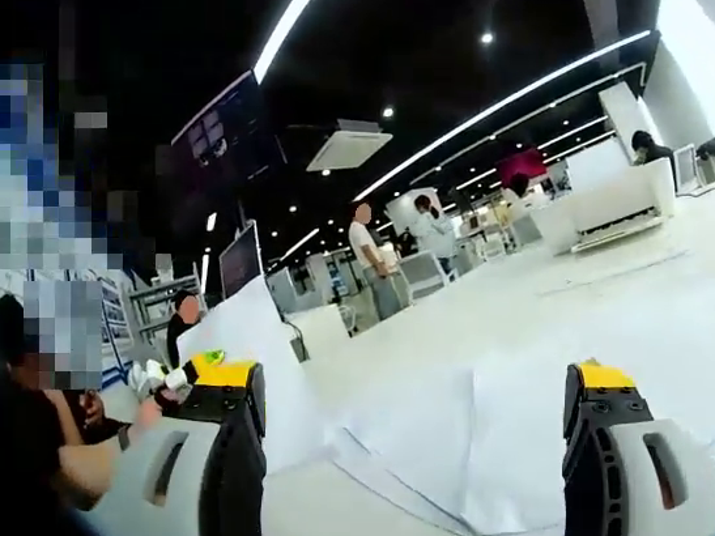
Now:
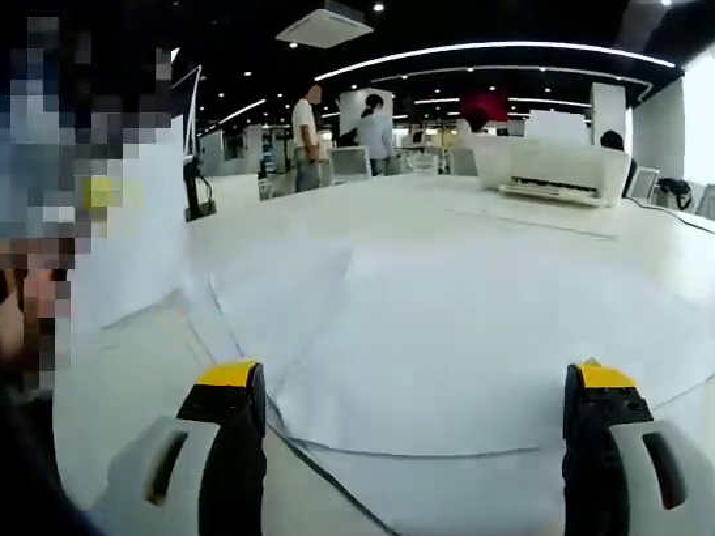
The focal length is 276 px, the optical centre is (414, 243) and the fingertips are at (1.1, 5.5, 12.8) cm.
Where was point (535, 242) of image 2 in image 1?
[623, 297]
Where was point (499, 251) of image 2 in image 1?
[596, 322]
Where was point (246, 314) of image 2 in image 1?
[397, 449]
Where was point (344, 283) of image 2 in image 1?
[475, 397]
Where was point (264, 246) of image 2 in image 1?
[384, 384]
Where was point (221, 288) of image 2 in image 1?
[361, 431]
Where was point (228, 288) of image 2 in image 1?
[367, 431]
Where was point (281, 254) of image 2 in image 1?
[405, 388]
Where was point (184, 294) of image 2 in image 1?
[325, 443]
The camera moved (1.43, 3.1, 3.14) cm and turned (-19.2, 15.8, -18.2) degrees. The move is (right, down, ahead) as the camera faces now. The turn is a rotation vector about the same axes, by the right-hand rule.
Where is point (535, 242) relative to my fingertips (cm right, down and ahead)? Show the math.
In image 1: (623, 297)
Lens distortion: too large to triangulate
Depth ~ 31.0 cm
Right of the camera ~ 14.6 cm
Down from the camera ~ -0.1 cm
From the fingertips = (right, down, depth) - fingertips = (14.6, -0.1, 31.0) - (1.1, 5.5, 12.8) = (13.5, -5.6, 18.2) cm
Between the fingers? no
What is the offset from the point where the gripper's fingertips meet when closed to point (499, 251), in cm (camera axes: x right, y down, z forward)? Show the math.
In image 1: (596, 322)
Lens distortion: too large to triangulate
Depth ~ 28.2 cm
Right of the camera ~ 9.1 cm
Down from the camera ~ 0.9 cm
From the fingertips = (right, down, depth) - fingertips = (9.1, 0.9, 28.2) - (1.1, 5.5, 12.8) = (8.0, -4.6, 15.4) cm
Between the fingers? no
